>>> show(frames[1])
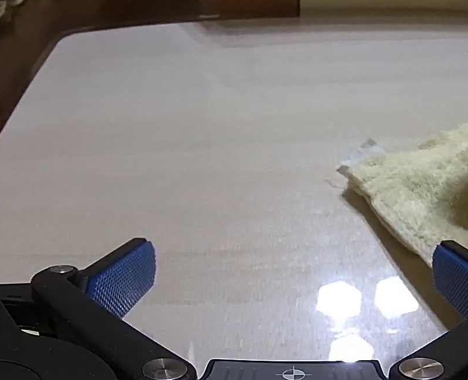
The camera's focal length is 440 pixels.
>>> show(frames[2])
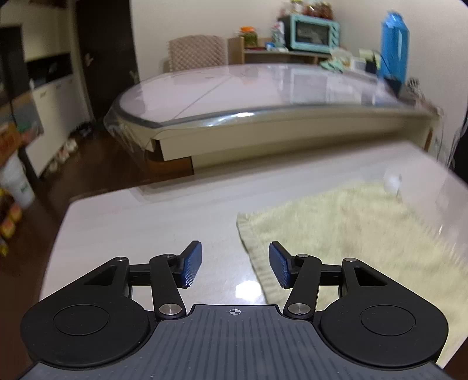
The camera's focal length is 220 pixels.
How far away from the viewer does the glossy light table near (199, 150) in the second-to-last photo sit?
266 millimeters

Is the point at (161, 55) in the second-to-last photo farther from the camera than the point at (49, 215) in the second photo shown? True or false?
False

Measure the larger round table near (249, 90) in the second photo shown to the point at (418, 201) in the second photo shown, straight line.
405 millimeters

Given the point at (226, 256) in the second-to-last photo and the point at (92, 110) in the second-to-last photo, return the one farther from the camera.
The point at (92, 110) in the second-to-last photo

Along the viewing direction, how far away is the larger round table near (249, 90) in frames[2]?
441 millimeters

